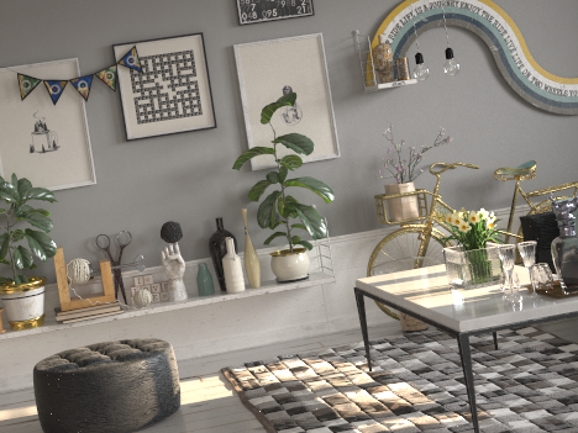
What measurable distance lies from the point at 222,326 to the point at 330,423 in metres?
2.07

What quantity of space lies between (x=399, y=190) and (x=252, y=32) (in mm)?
1351

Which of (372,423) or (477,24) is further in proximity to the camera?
(477,24)

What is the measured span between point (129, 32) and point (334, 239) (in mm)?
1845

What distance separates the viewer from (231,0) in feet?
22.4

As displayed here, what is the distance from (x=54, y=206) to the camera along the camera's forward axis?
6647 millimetres

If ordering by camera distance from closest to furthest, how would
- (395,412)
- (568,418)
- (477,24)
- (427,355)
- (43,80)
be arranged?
(568,418), (395,412), (427,355), (43,80), (477,24)

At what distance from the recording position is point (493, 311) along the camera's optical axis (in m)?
4.48

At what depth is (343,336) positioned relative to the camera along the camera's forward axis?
6898 millimetres

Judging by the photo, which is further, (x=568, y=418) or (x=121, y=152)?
(x=121, y=152)

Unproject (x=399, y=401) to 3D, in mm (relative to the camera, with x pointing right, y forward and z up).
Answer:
(501, 5162, -844)

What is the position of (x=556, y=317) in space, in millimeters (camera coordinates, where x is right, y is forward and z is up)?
(1045, 4448, -392)

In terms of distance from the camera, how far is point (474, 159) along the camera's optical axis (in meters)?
7.23

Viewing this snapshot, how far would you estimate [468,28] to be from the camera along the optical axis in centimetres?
714

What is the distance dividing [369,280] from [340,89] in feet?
5.78

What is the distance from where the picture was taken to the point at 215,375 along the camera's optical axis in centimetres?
630

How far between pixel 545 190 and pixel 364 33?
60.5 inches

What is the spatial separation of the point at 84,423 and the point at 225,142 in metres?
2.24

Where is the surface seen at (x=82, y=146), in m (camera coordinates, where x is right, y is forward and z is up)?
(-1.27, 6.64, 0.43)

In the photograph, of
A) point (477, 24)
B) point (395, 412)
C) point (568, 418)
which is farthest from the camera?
point (477, 24)

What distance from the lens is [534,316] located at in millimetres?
4440

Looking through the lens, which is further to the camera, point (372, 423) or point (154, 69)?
point (154, 69)

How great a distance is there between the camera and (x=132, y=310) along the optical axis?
6531mm
